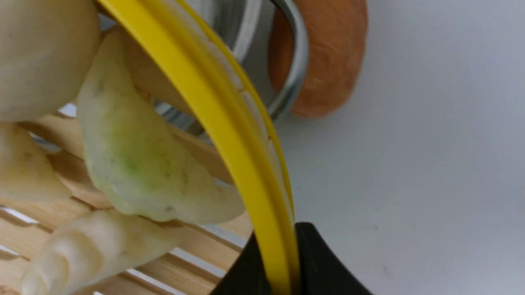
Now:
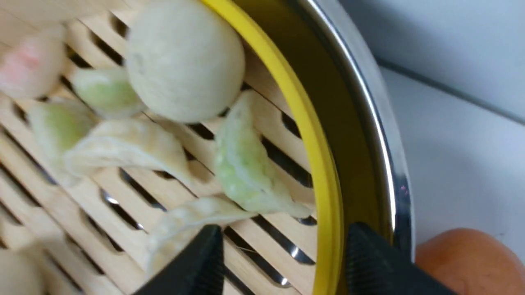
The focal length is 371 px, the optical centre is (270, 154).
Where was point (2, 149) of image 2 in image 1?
out of view
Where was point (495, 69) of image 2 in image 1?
out of view
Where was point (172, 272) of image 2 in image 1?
on the gripper
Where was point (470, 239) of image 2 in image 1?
out of view
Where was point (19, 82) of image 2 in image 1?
out of view
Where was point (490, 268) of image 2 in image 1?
out of view
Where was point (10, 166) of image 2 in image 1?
out of view
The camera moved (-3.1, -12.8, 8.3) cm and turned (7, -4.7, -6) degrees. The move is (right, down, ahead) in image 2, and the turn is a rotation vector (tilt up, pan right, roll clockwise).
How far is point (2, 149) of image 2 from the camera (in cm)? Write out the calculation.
Match in image 1: out of view, so can't triangulate
Depth ≈ 20.9 cm
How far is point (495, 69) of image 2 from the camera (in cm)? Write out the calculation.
Match in image 1: out of view, so can't triangulate
Depth ≈ 16.9 cm
